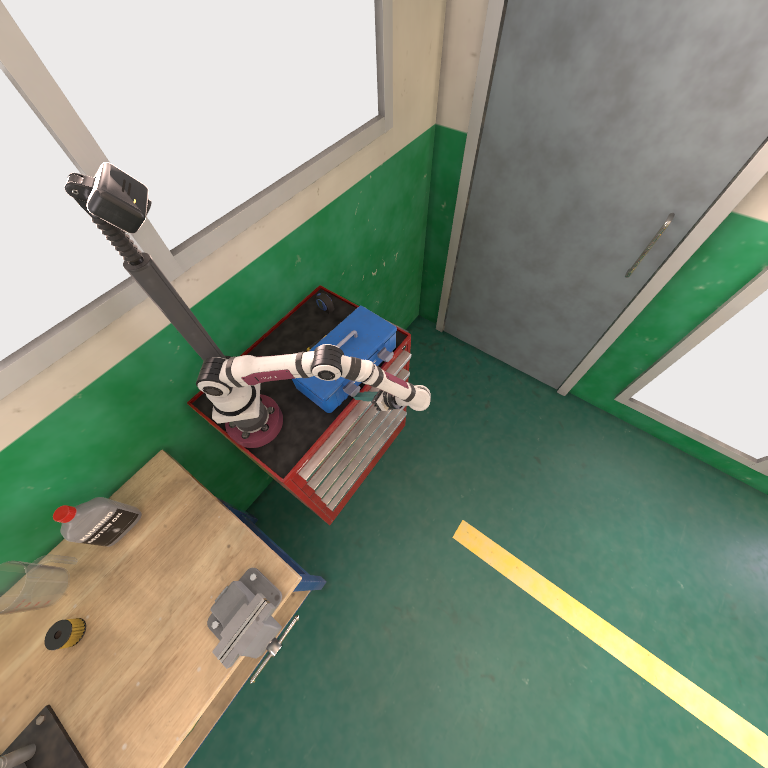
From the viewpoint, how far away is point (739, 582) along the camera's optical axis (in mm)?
1664

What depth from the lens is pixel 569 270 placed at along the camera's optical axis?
1.599 metres

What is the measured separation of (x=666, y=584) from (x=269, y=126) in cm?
249.5

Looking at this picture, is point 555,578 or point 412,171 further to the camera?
point 555,578

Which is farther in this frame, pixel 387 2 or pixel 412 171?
pixel 412 171

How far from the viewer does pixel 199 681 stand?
0.847 meters

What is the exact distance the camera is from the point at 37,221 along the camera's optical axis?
2.069ft

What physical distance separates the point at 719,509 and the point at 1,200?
2.940 metres

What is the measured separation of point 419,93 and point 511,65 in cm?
33.8

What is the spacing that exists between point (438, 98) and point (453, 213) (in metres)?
0.487

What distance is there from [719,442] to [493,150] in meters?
1.875

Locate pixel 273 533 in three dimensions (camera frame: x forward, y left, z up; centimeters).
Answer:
(183.4, 59.7, -80.7)

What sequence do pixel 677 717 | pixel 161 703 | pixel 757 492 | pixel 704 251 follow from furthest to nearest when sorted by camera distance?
pixel 757 492 > pixel 677 717 > pixel 704 251 > pixel 161 703

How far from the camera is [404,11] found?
1.074 m

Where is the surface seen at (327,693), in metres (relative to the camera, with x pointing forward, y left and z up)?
(1.496, 0.249, -1.363)

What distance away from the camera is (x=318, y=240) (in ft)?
4.200

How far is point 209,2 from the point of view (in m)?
0.673

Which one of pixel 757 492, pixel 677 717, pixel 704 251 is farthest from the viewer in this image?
pixel 757 492

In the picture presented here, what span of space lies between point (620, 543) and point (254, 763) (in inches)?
76.36

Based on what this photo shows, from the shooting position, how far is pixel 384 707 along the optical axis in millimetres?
1467

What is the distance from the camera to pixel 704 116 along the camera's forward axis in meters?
1.012

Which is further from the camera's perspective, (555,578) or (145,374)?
(555,578)

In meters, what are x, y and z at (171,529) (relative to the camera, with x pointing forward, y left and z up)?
(1.030, 0.644, -0.441)
